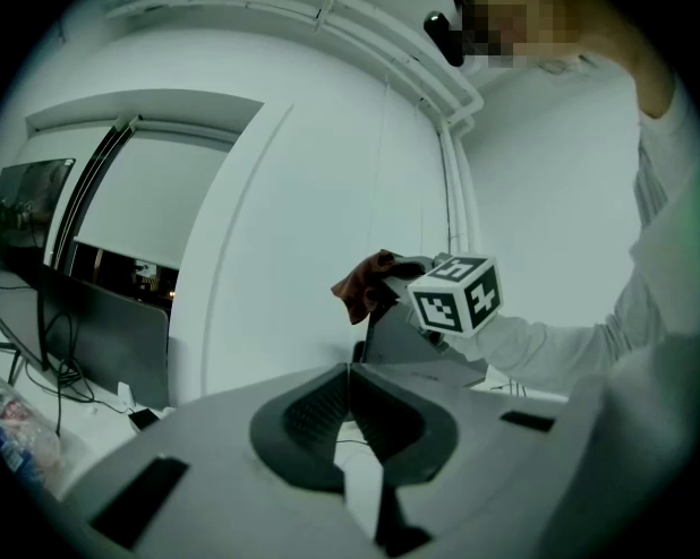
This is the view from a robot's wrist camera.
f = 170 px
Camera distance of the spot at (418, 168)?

86.6 centimeters.

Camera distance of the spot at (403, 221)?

73.9 centimeters.

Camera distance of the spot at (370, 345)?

32.7 centimeters.

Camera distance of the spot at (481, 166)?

112.0 centimeters.

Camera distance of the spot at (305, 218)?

52.1 centimeters.

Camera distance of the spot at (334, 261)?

55.7 centimeters.

